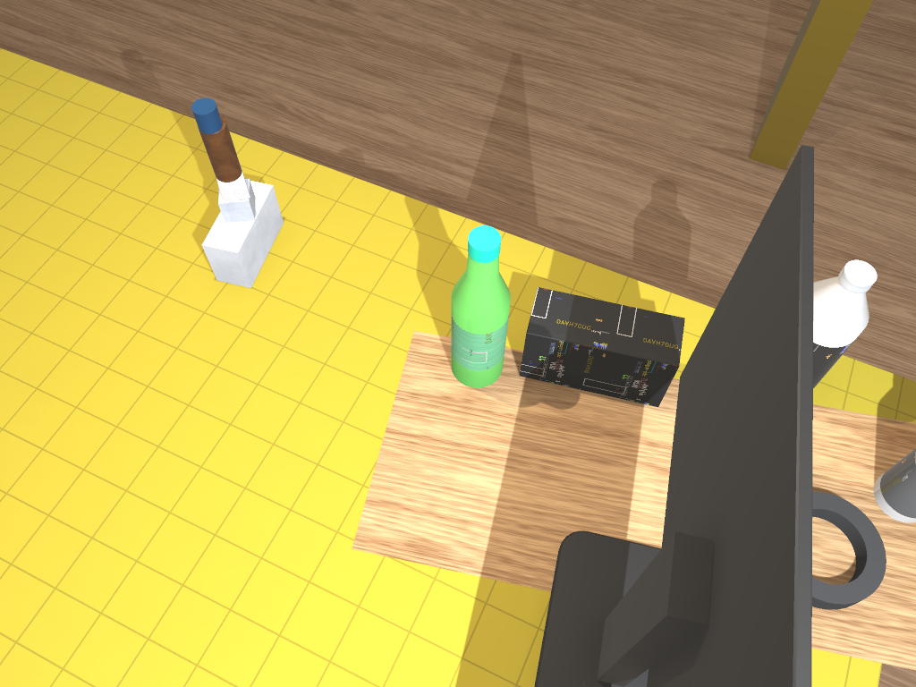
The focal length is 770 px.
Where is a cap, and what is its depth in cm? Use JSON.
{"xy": [207, 115], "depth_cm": 77.8}
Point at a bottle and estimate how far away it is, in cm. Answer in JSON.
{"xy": [479, 312], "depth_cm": 75.8}
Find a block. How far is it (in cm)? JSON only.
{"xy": [244, 240], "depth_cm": 90.2}
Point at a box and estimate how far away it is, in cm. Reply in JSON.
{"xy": [602, 347], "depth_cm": 80.3}
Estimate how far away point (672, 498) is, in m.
0.68
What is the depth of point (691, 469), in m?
0.63
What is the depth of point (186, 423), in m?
0.86
